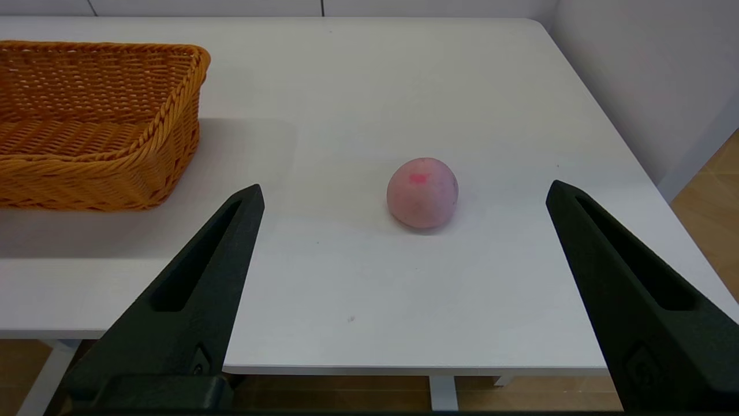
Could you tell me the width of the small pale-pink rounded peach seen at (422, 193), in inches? 2.3 inches wide.
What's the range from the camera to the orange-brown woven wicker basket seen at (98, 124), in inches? Depth: 15.8 inches.
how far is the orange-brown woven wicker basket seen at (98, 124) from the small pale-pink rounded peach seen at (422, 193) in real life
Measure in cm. My estimate is 36.5 centimeters.
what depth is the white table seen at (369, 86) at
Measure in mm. I'd say 454 millimeters.
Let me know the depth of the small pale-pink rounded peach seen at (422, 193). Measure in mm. The depth is 281 millimeters.
